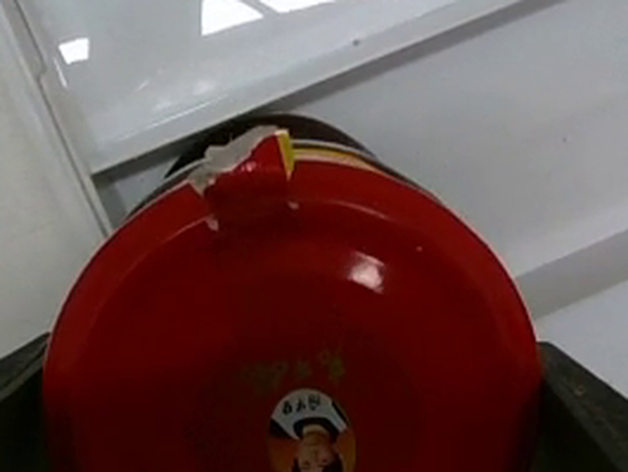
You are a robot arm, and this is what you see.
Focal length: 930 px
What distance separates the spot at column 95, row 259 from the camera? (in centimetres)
11.7 centimetres
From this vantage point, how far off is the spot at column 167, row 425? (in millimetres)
117 millimetres
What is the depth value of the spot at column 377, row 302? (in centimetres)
11.5 centimetres
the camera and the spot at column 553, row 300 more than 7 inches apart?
yep
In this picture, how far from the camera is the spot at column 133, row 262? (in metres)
0.115 metres
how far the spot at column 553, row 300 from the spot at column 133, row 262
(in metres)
0.186 metres
